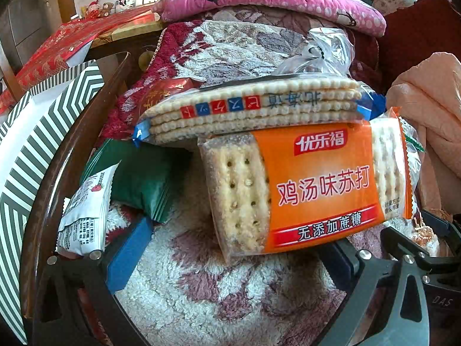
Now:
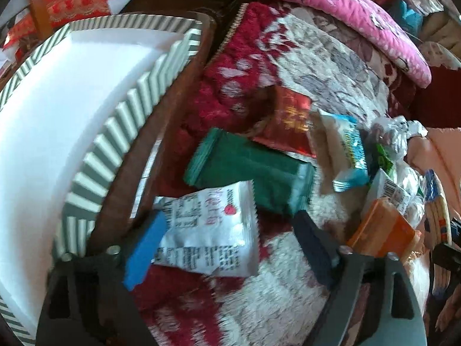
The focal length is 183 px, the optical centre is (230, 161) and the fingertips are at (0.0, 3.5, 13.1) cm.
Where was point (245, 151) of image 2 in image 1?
[119, 149]
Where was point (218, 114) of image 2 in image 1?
[114, 128]
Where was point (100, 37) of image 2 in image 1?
[50, 96]
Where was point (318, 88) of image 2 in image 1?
[223, 71]
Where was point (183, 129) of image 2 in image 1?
[94, 148]
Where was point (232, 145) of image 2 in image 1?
[110, 149]
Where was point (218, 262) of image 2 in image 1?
[78, 236]
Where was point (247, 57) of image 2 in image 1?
[154, 73]
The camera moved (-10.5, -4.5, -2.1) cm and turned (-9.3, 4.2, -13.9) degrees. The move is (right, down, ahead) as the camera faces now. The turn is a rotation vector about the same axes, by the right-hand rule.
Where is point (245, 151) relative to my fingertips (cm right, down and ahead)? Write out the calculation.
Same point in image 1: (119, 149)
Lens distortion: too large to triangulate
Estimated depth ≈ 14.1 cm
Right of the camera = (x - centre x) * depth / focal length = (245 - 230) * 14.1 / 183 = 1.2 cm
Down from the camera = (y - centre y) * depth / focal length = (151 - 161) * 14.1 / 183 = -0.8 cm
Offset = (right, down, depth) - fingertips = (1.2, -0.8, 14.1) - (0.0, 3.5, 13.1) = (1.2, -4.3, 1.0) cm
Between the fingers? no
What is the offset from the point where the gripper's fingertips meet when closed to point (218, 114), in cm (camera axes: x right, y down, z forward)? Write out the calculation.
Same point in image 1: (114, 128)
Lens distortion: too large to triangulate
Estimated depth ≈ 16.4 cm
Right of the camera ≈ -1.1 cm
Down from the camera ≈ -4.4 cm
Offset = (right, down, depth) - fingertips = (-1.1, -4.4, 16.4) - (0.0, 3.5, 13.1) = (-1.1, -7.9, 3.3) cm
Between the fingers? no
